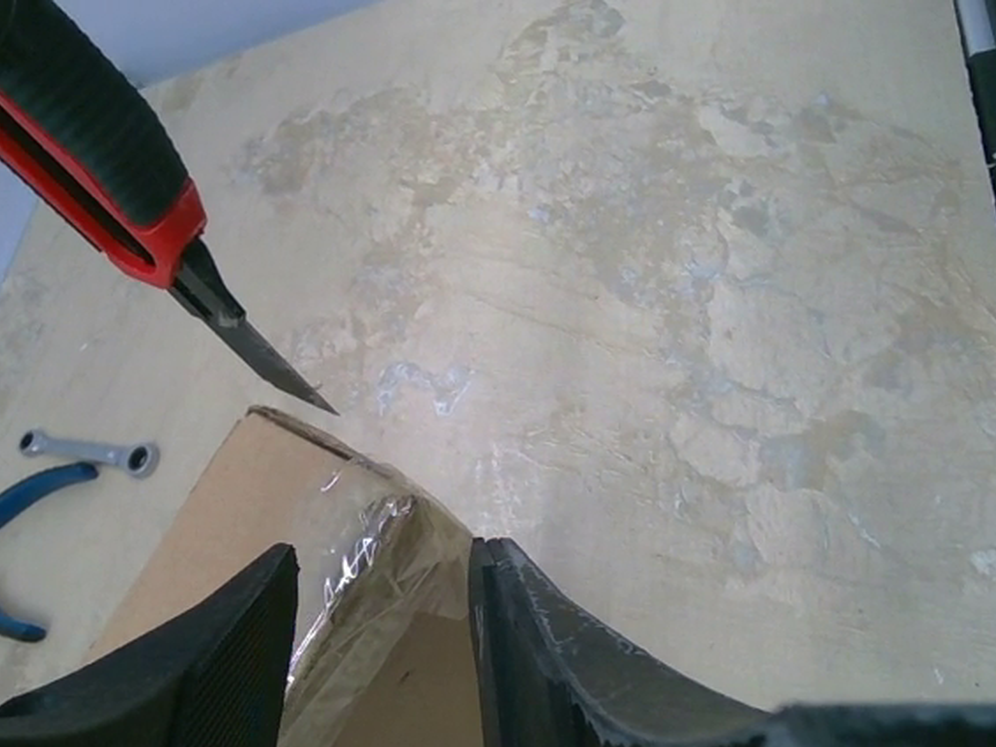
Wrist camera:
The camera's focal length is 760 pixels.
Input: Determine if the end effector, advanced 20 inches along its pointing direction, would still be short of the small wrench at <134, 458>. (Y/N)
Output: N.
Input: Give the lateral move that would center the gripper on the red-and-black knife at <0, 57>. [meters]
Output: Close to 0.056 meters to the left.
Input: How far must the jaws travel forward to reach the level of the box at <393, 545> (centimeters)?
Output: It's 0.8 centimeters.
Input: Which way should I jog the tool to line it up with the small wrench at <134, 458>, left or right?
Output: left
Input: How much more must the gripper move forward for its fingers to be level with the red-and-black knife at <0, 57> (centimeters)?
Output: The red-and-black knife at <0, 57>: 3.4 centimeters.
